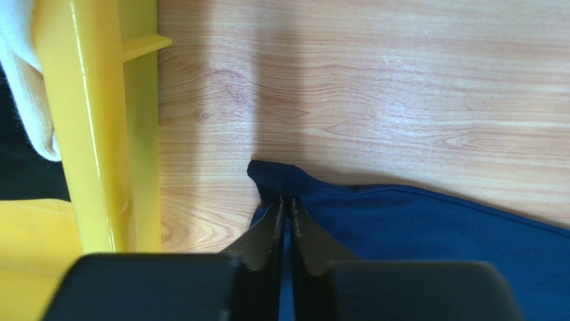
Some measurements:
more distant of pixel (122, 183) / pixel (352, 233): pixel (352, 233)
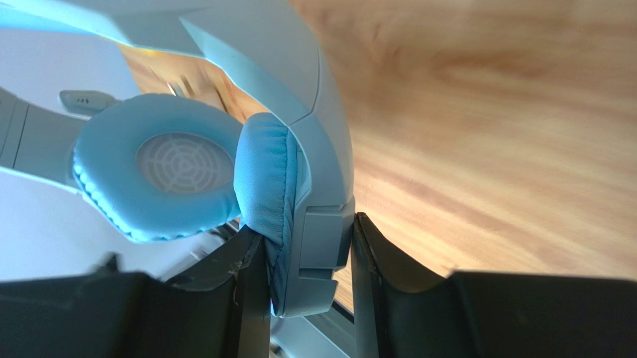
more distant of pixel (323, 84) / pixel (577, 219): pixel (577, 219)
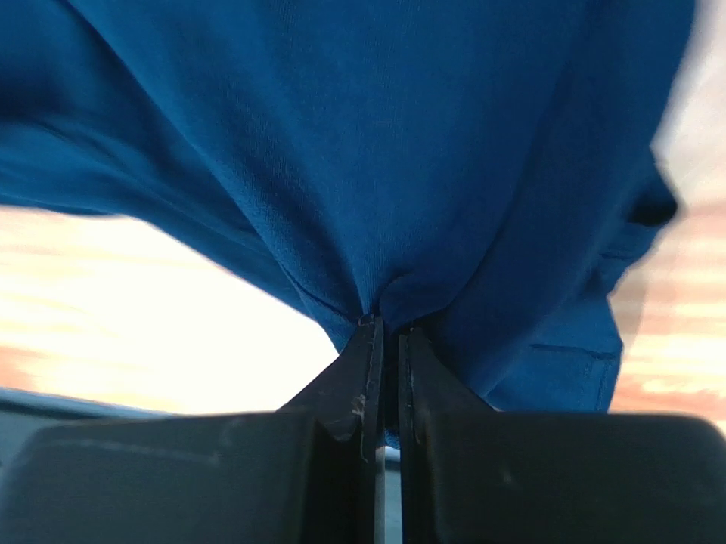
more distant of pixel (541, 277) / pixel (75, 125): pixel (75, 125)
